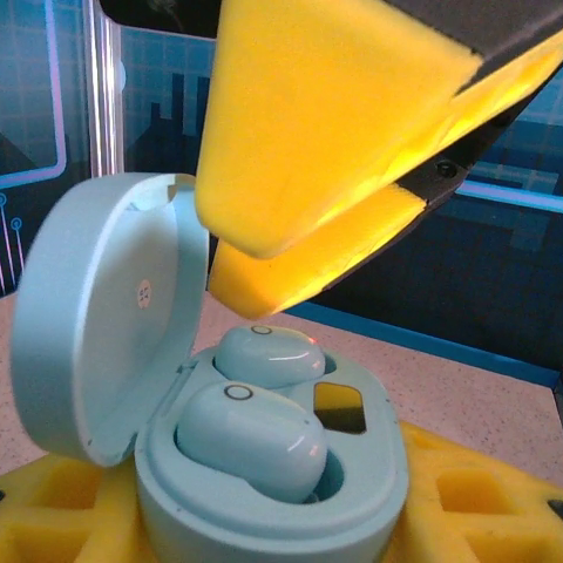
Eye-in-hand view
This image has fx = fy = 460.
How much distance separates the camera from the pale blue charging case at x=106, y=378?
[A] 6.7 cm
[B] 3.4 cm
[A] 6.7 cm
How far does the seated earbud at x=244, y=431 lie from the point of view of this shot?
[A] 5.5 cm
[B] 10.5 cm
[A] 5.5 cm
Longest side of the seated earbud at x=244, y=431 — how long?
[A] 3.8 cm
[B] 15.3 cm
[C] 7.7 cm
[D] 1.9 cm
[D] 1.9 cm
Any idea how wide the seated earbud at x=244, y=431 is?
1.2 cm
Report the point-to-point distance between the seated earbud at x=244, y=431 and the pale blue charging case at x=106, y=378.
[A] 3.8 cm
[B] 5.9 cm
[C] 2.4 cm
[C] 2.4 cm
